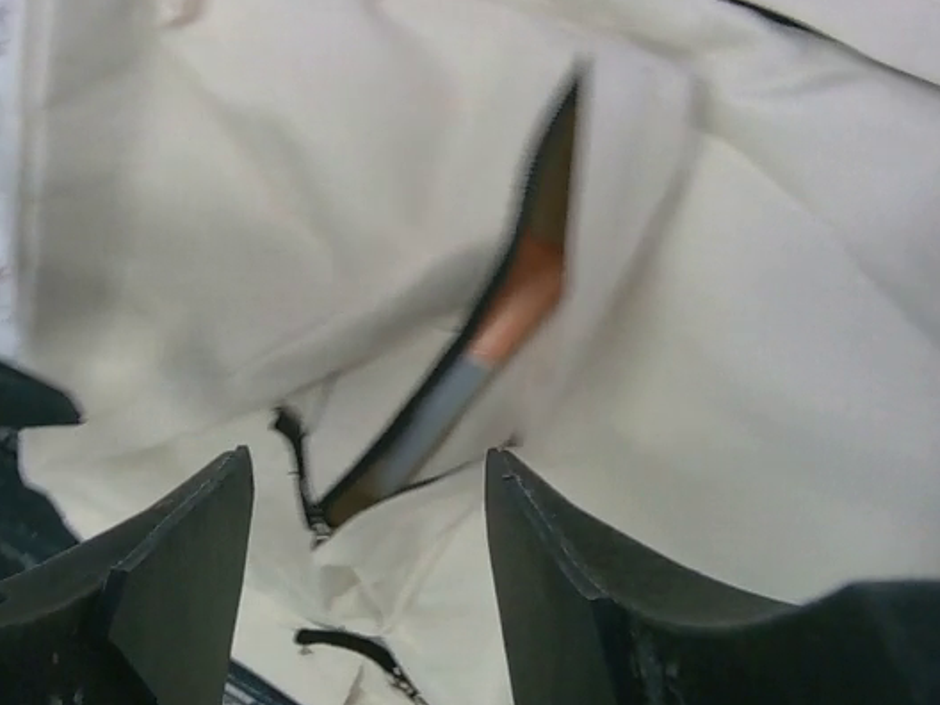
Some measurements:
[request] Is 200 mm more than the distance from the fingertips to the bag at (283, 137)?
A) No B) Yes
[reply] B
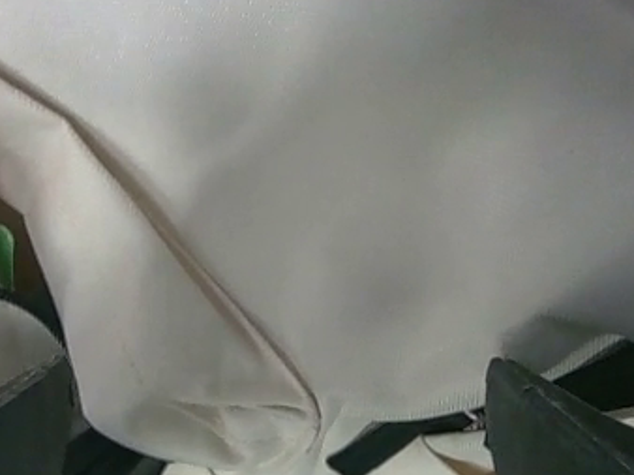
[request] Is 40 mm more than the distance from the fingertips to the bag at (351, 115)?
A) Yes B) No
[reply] B
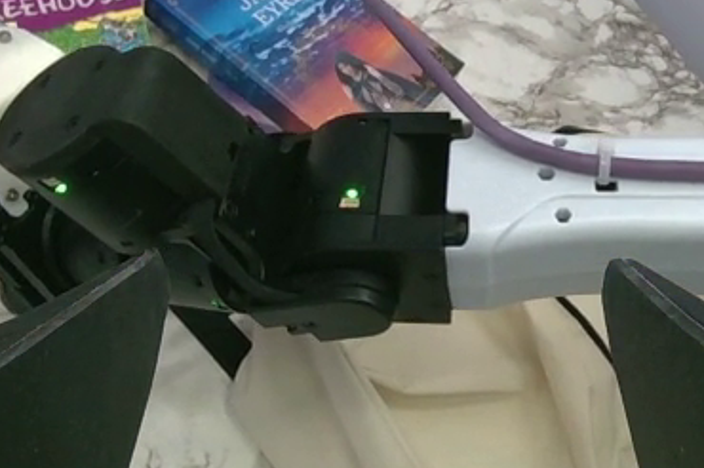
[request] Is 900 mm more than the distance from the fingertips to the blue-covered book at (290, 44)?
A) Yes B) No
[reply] A
